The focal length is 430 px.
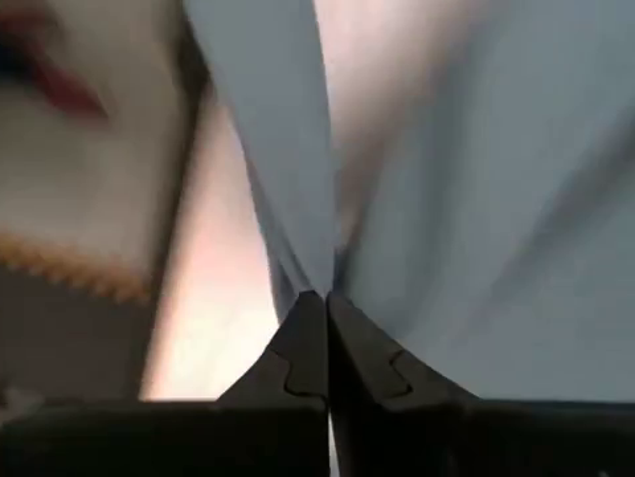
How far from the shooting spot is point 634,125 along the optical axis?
0.23 metres

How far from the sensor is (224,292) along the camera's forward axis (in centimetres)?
31.4

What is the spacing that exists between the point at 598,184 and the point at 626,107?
0.128 feet

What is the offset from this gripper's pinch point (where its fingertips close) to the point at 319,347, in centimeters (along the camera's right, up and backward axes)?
(0.0, 0.0, 3.6)

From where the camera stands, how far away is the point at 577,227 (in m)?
0.24

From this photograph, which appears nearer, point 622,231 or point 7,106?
point 622,231

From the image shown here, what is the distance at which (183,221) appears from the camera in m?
0.30

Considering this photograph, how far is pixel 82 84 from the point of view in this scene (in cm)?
96.6

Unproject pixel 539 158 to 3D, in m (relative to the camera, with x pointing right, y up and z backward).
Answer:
(0.113, 0.041, -0.229)

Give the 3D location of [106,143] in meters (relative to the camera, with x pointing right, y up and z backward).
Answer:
(-0.515, 0.231, -0.993)

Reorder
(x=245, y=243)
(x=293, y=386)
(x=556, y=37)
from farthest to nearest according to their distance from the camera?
(x=245, y=243)
(x=556, y=37)
(x=293, y=386)

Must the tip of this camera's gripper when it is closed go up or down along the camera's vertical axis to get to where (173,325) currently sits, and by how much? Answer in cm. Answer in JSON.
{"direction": "down", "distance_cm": 4.8}

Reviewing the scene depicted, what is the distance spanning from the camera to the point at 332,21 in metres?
0.28

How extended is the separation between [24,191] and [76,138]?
0.19 m

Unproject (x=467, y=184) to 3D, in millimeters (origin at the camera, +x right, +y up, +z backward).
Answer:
(77, 28, -229)

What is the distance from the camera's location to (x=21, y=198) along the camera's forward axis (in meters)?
1.00

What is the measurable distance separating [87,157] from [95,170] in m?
0.04

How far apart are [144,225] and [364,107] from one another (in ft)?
2.85

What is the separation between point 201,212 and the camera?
30.2cm

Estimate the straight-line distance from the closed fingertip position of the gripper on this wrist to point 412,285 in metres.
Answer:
0.14

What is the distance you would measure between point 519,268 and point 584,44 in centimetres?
11.6

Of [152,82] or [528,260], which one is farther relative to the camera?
[152,82]

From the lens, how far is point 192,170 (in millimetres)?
295

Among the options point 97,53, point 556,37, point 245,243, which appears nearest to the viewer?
point 556,37

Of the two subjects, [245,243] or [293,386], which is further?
[245,243]

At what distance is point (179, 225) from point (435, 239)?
177 mm

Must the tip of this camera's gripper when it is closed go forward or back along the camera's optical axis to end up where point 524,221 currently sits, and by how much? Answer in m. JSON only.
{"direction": "forward", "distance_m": 0.125}
